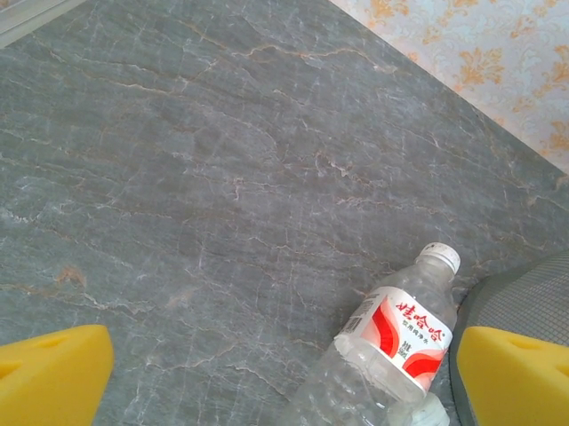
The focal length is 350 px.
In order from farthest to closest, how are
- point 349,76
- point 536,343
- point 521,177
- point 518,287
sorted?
point 521,177, point 349,76, point 518,287, point 536,343

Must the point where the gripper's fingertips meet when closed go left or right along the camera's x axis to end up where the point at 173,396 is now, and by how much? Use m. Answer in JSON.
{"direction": "left", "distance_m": 0.072}

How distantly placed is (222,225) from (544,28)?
1.290 feet

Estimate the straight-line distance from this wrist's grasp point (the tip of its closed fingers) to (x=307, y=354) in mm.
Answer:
190

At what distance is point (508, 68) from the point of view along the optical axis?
1.340 feet

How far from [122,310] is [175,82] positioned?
0.678 ft

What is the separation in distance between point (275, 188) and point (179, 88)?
130 millimetres

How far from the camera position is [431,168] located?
0.384 m

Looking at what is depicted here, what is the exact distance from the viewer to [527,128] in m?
0.445

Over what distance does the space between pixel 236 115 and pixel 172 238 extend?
0.441 ft

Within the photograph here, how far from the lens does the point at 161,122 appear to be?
304 millimetres

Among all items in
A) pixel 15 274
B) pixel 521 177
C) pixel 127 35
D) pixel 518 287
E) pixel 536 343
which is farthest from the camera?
pixel 521 177

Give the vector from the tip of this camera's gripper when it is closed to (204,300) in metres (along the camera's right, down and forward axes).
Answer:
(-0.057, 0.030, 0.166)

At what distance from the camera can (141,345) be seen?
0.774 feet

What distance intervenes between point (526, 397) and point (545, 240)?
16.16 inches

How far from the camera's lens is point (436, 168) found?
38.6 cm

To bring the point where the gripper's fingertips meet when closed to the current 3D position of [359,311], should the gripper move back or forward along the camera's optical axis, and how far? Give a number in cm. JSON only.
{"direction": "forward", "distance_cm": 16.4}

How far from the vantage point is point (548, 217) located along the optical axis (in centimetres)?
41.3

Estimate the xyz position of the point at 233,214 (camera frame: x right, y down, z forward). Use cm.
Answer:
(-3.9, 0.0, 29.2)

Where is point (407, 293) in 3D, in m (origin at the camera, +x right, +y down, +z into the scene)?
(0.092, 0.057, 0.251)

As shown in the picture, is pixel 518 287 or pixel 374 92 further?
pixel 374 92

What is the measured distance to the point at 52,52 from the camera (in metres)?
0.297

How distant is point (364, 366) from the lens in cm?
22.5

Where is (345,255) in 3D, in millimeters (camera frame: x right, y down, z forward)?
(58, 37, 310)

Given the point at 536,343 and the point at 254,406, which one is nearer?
the point at 536,343

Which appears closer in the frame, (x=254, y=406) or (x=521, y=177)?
(x=254, y=406)

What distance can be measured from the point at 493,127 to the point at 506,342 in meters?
0.451
